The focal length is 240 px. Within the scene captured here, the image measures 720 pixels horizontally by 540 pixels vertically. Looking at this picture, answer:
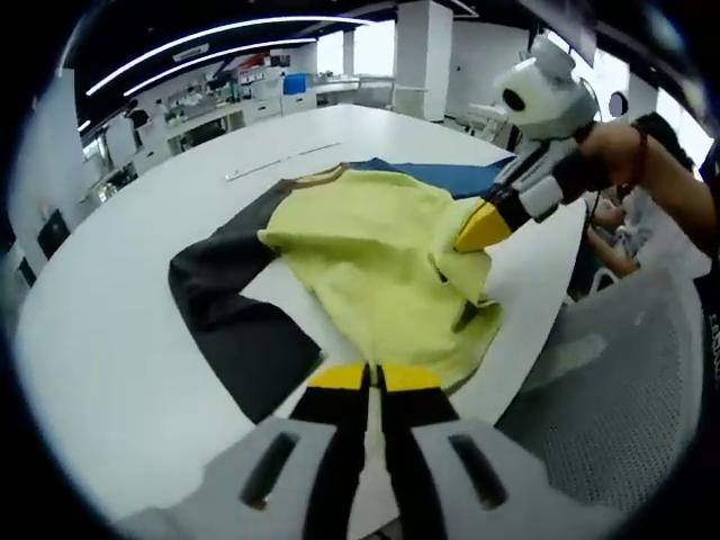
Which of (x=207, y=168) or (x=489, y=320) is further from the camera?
(x=207, y=168)

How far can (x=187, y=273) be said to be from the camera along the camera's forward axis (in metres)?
0.216

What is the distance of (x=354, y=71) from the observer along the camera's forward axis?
457.9 centimetres

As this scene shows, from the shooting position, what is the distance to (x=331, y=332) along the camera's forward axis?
200mm

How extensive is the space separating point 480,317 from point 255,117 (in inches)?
99.19

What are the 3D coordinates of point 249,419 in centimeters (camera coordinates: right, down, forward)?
(-9.5, 12.0, 14.0)

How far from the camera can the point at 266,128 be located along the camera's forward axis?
738 millimetres

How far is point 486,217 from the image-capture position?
6.41 inches

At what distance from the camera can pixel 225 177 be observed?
0.436 m

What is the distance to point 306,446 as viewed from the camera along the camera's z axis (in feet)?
0.167

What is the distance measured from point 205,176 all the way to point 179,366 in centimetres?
49.4

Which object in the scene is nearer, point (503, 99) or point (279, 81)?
point (503, 99)

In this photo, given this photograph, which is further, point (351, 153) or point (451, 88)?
point (451, 88)

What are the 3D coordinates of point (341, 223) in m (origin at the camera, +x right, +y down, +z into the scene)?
(-0.037, -0.054, 0.300)

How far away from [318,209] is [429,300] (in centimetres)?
20.0

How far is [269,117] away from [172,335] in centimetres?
245.4

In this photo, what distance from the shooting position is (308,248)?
10.00 inches

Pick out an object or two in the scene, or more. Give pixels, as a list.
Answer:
- table (101,338)
